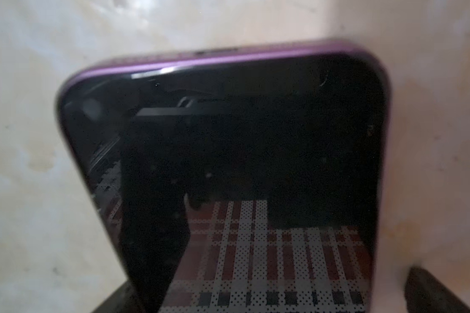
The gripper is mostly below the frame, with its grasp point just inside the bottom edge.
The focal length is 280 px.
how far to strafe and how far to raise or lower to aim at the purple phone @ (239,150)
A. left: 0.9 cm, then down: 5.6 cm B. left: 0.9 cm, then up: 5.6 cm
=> B.
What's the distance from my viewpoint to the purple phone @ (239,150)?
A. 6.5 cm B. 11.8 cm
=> A.
